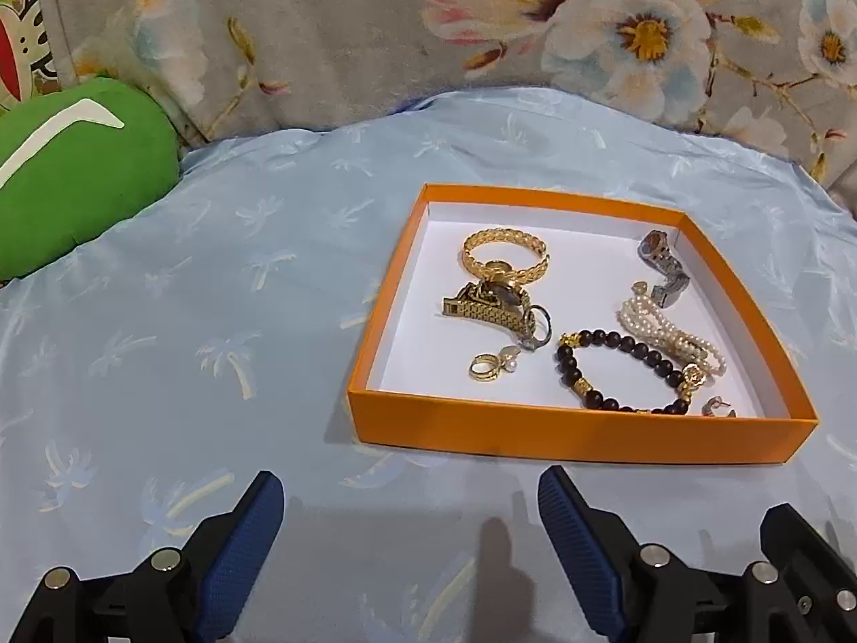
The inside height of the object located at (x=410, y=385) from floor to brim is 3.0 cm.
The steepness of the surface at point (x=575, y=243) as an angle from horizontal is 4°.
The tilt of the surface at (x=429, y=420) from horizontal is 88°.
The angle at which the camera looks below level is 39°.
